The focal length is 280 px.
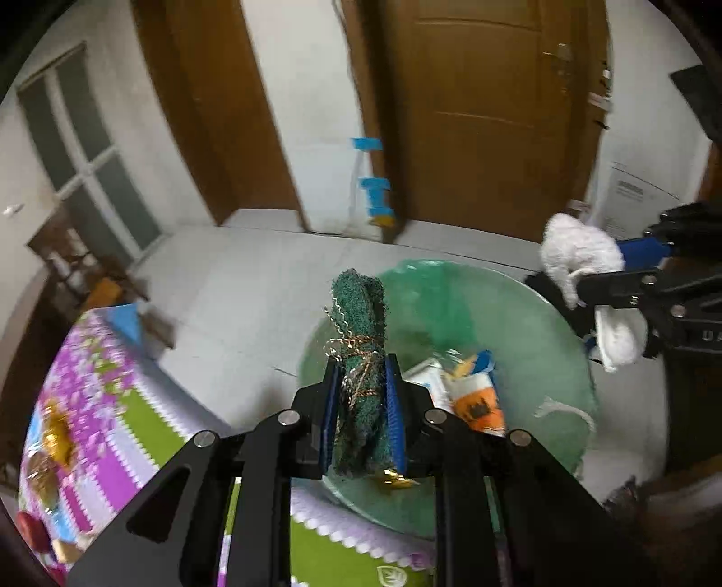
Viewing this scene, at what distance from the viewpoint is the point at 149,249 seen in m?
1.91

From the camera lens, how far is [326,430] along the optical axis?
7.3cm

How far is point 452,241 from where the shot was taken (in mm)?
1378

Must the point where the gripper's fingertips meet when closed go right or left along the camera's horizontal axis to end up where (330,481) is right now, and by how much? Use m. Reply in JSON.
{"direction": "left", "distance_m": 0.022}

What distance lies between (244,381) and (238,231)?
1185mm

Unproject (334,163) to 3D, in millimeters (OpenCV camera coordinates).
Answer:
(-137, -627, 1167)

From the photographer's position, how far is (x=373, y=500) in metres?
0.16

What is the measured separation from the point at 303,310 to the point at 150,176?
1902 mm

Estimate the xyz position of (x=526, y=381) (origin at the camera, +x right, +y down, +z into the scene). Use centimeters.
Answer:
(17.5, 8.9, 25.1)

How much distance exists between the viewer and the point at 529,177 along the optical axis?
104.6cm

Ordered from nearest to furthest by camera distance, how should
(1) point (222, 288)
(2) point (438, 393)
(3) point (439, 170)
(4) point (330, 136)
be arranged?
(2) point (438, 393) → (4) point (330, 136) → (3) point (439, 170) → (1) point (222, 288)

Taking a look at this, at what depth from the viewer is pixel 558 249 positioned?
0.12 metres

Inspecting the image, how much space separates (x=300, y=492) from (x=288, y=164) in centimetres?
141.8

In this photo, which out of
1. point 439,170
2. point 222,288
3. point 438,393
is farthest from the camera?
point 222,288

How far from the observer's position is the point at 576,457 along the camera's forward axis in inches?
5.17

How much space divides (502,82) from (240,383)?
1677 mm

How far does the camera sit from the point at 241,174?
5.551 feet

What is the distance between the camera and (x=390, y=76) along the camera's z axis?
3.021ft

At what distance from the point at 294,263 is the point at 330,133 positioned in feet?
2.32

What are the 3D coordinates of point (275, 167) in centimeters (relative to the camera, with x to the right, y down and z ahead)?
(-56.0, -83.6, 156.3)

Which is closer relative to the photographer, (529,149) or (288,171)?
(529,149)

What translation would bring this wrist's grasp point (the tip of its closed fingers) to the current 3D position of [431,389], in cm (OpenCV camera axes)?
(8.1, 7.3, 17.9)

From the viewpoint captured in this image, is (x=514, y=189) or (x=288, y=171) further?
(x=288, y=171)

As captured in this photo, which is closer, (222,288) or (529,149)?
(529,149)

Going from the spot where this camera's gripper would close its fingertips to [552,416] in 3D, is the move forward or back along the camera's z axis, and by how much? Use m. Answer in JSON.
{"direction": "forward", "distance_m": 0.058}

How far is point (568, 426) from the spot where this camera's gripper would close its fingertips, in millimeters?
182

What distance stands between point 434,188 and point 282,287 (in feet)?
3.06
